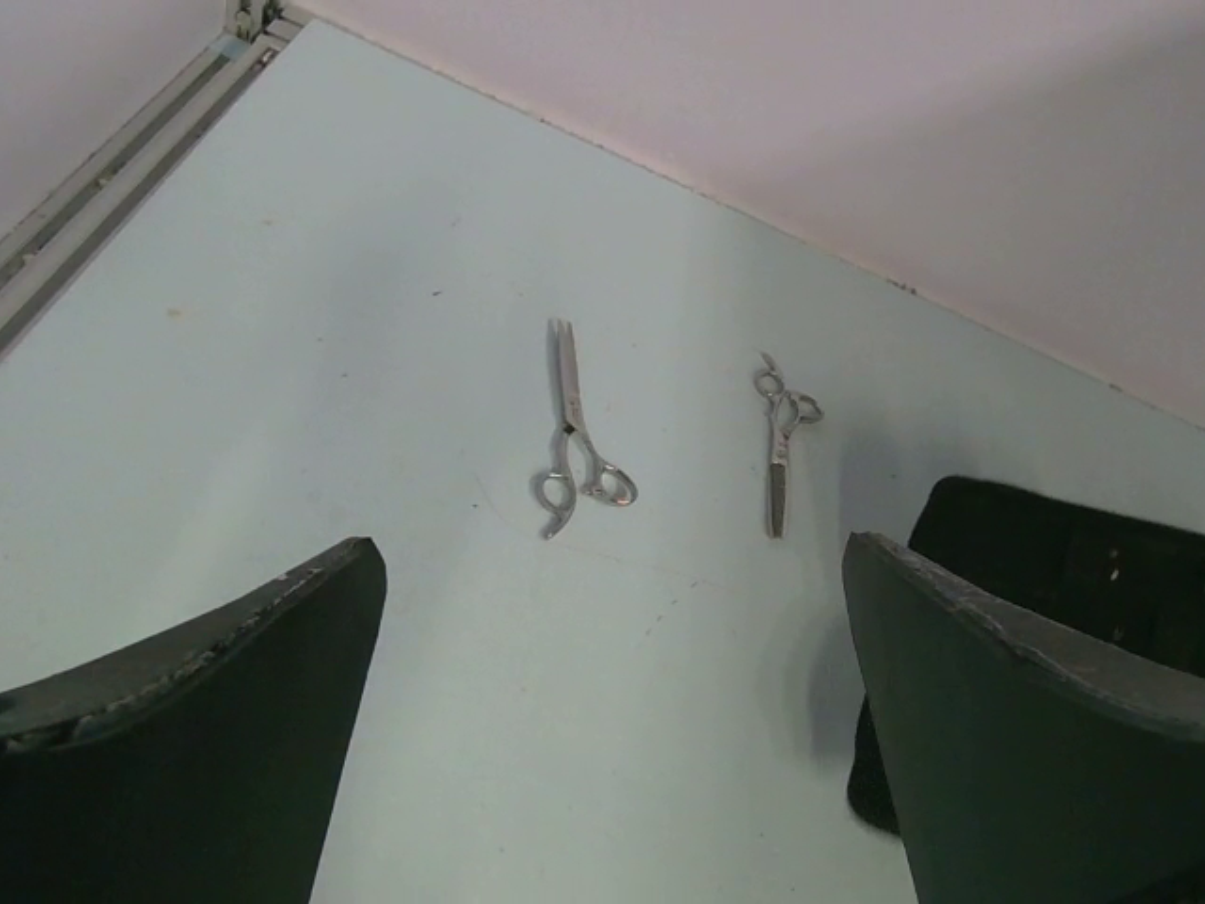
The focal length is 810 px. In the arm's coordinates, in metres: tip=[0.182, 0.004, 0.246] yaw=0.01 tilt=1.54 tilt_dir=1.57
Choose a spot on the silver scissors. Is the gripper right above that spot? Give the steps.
Silver scissors: at (610, 488)
Where the gripper would land: (391, 846)
Error right in the picture: about 0.094 m
Error up in the picture: about 0.204 m
Picture right, in the arm's axes = (cos(yaw), sin(yaw)) = (cos(0.01), sin(0.01)) = (1.000, 0.010)
Picture up, in the arm's axes = (-sin(yaw), cos(yaw)) = (-0.010, 1.000)
Move = error right * picture right + error up * picture up = 0.094 * (1.000, 0.010) + 0.204 * (-0.010, 1.000) = (0.092, 0.205) m
Target = tip + move = (0.182, 0.004) + (0.092, 0.205) = (0.274, 0.209) m
Distance to move = sqrt(0.092^2 + 0.205^2) = 0.225 m
Lined up (within 0.02 m)? 0.225 >= 0.02, so no
